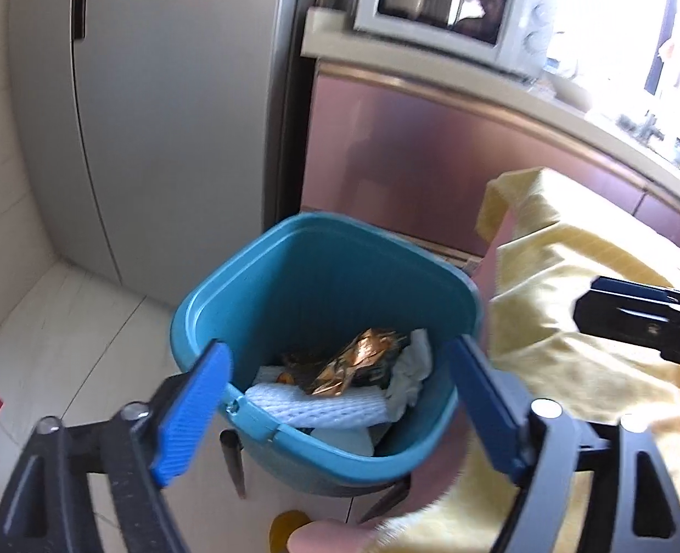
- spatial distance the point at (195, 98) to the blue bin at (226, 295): 42.9 centimetres.
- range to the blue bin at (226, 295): 25.0 centimetres.
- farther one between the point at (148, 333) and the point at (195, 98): The point at (148, 333).
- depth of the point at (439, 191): 61.1 centimetres.
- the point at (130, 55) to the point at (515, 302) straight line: 70.0 centimetres.
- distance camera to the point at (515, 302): 21.0 centimetres.
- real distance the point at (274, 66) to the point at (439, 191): 37.4 centimetres.
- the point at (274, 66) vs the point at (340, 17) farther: The point at (340, 17).
